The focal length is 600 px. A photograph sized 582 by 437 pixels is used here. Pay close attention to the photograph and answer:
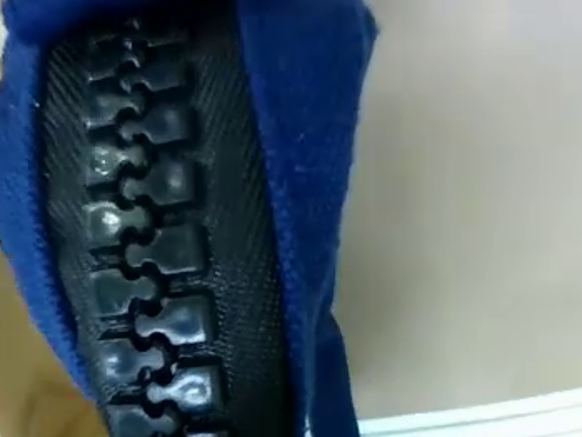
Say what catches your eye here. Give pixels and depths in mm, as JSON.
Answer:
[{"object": "pouch", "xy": [182, 179], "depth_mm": 64}]

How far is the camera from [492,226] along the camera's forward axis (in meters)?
0.290

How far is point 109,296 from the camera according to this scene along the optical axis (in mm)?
64

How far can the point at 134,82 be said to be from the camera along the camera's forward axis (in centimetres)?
6.5

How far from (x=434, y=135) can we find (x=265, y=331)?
228 mm

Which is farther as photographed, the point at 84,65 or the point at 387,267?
the point at 387,267

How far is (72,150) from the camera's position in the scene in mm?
66

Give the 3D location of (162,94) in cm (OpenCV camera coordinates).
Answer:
(-1.4, -1.4, 6.5)

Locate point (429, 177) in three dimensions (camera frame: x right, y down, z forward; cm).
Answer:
(6.6, -2.0, 28.6)

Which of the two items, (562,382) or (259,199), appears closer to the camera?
(259,199)

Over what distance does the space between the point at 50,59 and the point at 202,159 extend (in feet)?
0.074

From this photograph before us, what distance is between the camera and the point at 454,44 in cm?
26.0

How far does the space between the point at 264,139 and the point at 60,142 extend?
0.076 ft

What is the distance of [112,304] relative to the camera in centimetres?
6.4

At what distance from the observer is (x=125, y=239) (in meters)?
0.064

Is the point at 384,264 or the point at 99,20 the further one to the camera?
the point at 384,264

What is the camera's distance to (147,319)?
6.4cm
